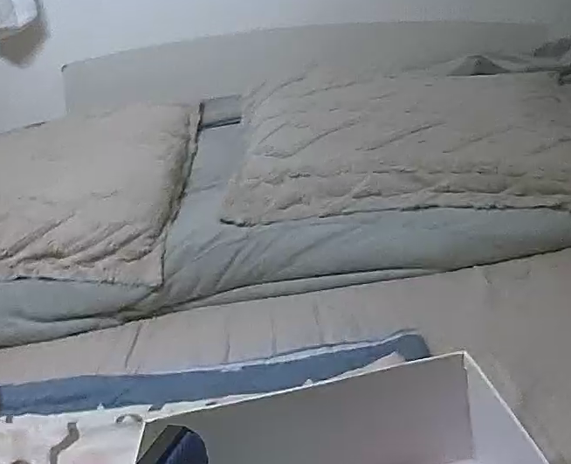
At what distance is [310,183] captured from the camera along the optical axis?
87.6 cm

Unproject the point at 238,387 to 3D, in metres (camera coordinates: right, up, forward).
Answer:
(-0.058, -0.172, 0.594)

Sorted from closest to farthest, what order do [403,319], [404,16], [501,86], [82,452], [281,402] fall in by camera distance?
[281,402] < [82,452] < [403,319] < [501,86] < [404,16]

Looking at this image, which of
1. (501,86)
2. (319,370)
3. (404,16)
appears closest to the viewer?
(319,370)

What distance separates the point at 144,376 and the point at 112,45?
2.688ft

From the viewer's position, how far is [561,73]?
41.84 inches

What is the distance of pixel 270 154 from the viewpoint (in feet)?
3.02

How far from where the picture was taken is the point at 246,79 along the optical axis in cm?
117.5

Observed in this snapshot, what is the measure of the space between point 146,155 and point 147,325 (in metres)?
0.33

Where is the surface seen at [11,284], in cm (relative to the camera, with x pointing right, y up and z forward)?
(-48.1, -7.6, 84.6)

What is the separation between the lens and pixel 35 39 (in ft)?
3.73

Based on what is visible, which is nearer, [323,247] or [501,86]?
[323,247]

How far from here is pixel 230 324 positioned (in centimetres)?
78.1

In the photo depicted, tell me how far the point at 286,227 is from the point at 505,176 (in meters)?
0.36

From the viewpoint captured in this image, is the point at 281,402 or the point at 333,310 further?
the point at 333,310

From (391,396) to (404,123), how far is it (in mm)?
618

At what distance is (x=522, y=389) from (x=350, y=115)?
581mm

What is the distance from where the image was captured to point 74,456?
0.50 meters

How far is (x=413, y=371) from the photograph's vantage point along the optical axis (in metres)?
0.39

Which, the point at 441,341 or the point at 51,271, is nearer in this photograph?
the point at 441,341

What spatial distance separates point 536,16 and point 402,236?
0.75 meters

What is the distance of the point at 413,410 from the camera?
15.75 inches

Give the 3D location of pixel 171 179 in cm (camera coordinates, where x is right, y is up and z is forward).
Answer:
(-21.1, 9.6, 97.4)
